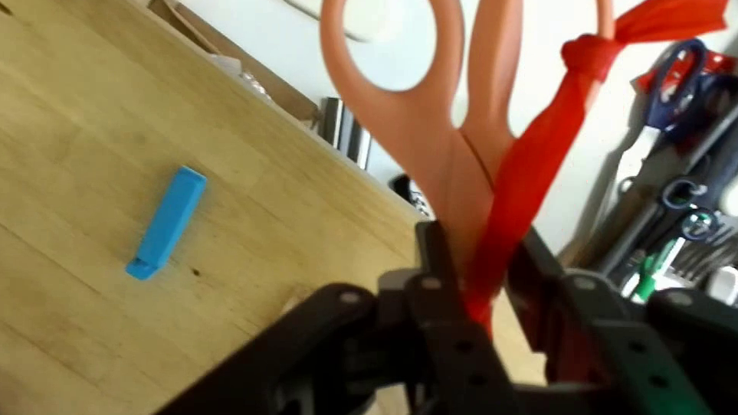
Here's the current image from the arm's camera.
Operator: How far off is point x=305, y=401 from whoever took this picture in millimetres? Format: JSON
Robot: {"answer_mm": 104}
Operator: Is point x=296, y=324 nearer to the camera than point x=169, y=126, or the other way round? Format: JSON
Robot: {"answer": "point x=296, y=324"}
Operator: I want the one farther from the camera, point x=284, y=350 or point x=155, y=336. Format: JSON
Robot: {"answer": "point x=155, y=336"}
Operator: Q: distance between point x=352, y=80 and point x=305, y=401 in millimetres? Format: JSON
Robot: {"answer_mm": 92}
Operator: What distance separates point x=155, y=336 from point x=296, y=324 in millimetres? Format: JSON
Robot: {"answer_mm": 234}
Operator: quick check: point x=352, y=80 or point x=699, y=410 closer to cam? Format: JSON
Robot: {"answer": "point x=699, y=410"}
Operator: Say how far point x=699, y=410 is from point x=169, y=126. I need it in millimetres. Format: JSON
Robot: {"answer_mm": 271}
